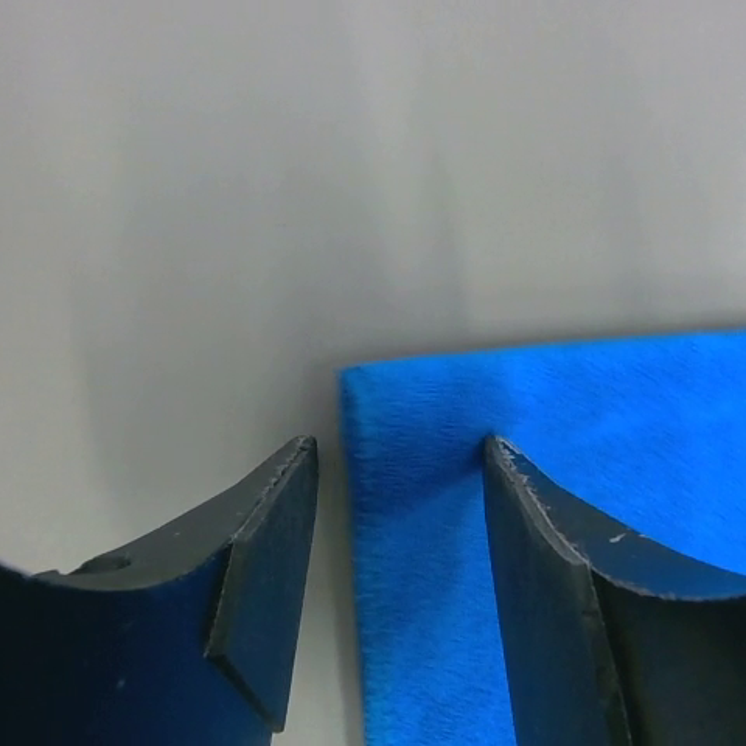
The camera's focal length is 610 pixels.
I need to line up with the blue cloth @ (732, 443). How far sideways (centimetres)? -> Something like 9.6 centimetres to the right.
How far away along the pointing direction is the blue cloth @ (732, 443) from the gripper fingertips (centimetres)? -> The blue cloth @ (732, 443): 1.5 centimetres.
